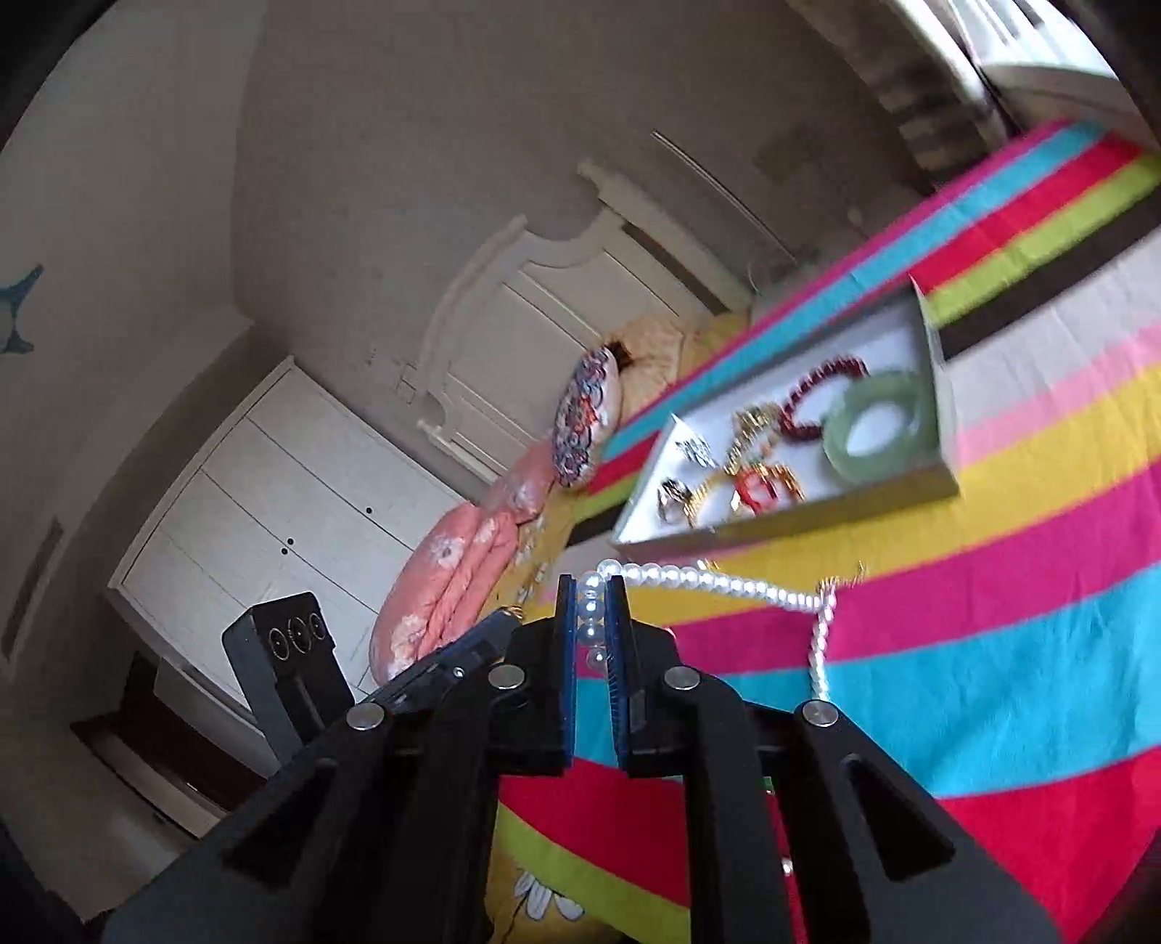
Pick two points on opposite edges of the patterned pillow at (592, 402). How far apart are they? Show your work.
Physical size ≈ 36.4 cm
Opposite edges: (559, 481), (614, 352)
Size in the image = √((614 - 559)² + (481 - 352)²) = 140 px
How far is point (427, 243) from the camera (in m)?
1.343
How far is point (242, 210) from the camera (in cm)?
141.5
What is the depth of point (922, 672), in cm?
13.1
